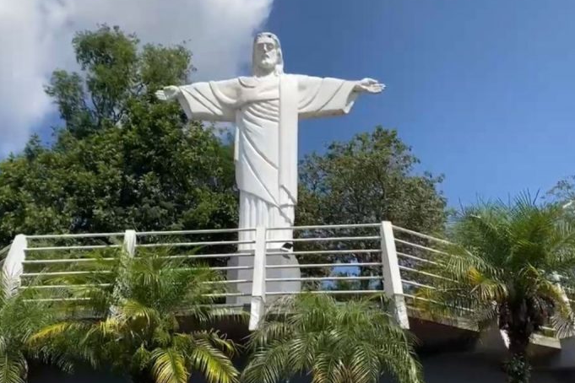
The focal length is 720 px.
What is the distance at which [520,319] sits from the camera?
33.8 ft

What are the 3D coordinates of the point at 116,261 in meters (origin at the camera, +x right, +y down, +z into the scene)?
(-2.30, 0.95, 9.71)

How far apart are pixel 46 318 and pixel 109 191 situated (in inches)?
480

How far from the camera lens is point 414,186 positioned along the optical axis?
24034 mm

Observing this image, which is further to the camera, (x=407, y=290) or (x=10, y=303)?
(x=407, y=290)

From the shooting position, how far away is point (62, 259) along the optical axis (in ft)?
39.8

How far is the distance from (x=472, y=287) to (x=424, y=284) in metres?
1.28

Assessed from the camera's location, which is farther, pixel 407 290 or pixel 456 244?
pixel 407 290

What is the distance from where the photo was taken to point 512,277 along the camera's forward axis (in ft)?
34.0

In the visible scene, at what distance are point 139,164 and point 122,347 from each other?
13.5 metres

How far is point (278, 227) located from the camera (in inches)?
537

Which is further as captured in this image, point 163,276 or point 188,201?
point 188,201

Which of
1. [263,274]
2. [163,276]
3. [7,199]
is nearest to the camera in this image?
[163,276]

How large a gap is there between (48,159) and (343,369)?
53.6ft

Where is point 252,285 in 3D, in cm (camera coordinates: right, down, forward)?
(-59, 157, 1207)

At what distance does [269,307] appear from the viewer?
1031 cm

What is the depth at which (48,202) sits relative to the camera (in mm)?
21234

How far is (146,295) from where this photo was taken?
31.1ft

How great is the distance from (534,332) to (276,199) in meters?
5.64

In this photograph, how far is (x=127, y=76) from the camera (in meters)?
24.7

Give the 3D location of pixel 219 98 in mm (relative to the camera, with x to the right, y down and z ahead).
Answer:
(-1445, -1970, 15291)

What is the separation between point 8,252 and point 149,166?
10.4m

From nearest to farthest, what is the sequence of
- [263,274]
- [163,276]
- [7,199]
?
[163,276], [263,274], [7,199]
